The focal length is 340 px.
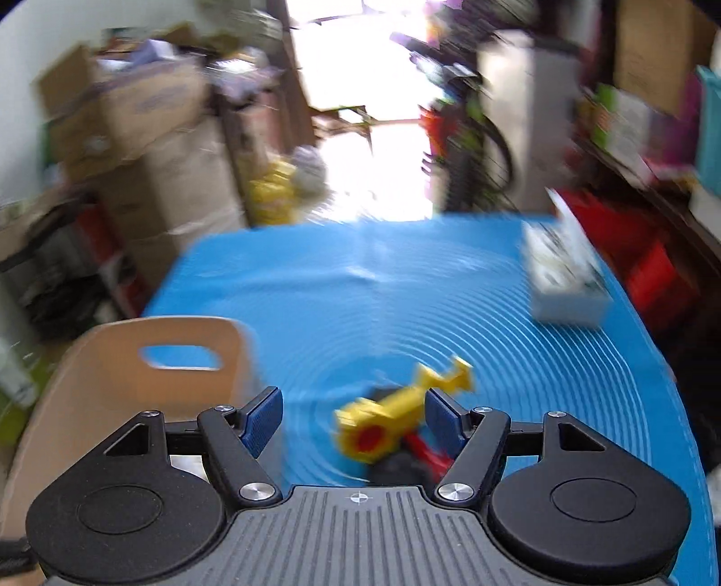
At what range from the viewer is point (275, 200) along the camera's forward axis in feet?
4.574

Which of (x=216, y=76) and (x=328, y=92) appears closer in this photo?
(x=216, y=76)

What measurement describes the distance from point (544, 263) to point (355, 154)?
2.118 metres

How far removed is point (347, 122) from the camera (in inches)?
79.48

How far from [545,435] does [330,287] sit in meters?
0.367

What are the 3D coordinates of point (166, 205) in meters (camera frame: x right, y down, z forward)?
(-0.537, -0.312, 0.793)

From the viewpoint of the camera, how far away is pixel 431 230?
0.495m

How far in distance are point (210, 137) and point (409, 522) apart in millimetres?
1215

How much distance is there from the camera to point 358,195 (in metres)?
1.678

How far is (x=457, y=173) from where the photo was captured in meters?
0.611

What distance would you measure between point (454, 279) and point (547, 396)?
189 mm

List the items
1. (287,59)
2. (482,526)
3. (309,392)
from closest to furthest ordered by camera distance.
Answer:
1. (482,526)
2. (309,392)
3. (287,59)

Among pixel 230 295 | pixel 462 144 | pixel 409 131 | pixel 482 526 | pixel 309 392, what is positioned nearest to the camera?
pixel 482 526

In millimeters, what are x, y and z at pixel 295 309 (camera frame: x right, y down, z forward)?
(-77, -10, 404)

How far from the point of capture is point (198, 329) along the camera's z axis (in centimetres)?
23.5

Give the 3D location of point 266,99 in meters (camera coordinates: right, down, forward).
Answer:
(-0.485, -1.130, 1.441)

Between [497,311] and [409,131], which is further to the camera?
[409,131]

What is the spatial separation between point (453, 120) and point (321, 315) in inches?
56.43

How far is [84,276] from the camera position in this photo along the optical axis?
83.4 cm

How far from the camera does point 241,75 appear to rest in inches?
40.23

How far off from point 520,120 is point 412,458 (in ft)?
4.794

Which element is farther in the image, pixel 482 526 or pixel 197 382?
pixel 197 382

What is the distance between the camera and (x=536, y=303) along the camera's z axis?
32.5 centimetres
